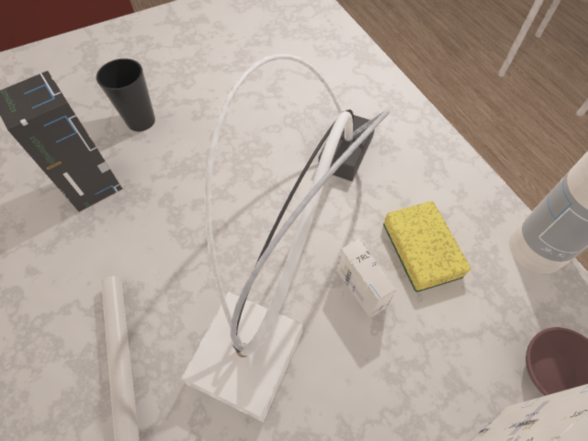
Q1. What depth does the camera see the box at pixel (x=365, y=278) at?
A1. 500mm

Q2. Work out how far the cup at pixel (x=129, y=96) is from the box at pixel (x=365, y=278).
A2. 443mm

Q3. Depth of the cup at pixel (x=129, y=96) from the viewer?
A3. 637mm

